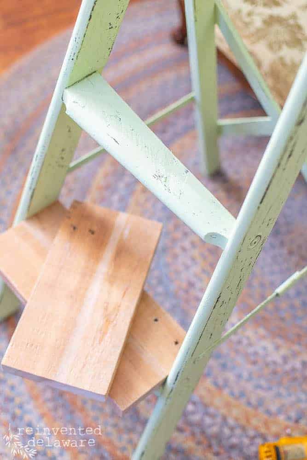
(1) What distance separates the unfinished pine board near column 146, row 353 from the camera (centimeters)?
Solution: 117.7 cm
